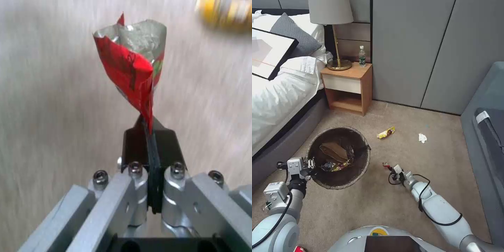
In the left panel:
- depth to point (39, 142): 182 millimeters
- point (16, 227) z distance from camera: 148 millimeters
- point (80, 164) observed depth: 176 millimeters
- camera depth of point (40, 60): 230 millimeters
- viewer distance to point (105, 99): 210 millimeters
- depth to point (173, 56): 250 millimeters
